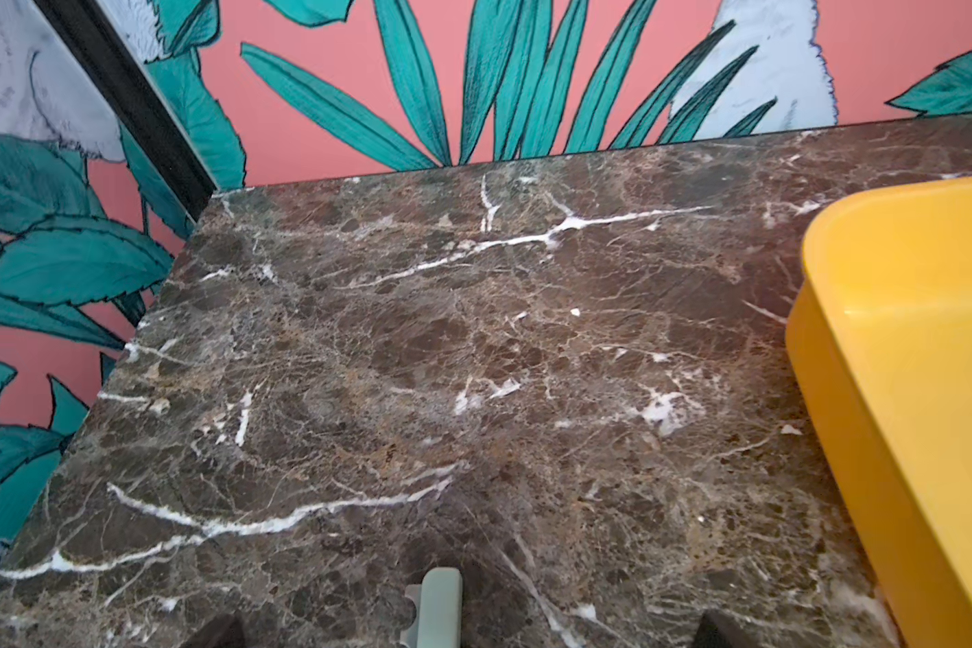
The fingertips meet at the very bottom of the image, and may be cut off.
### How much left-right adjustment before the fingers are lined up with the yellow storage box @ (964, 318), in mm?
About 279 mm right, I think.

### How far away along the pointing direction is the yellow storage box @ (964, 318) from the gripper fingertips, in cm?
Estimated 18.1 cm.

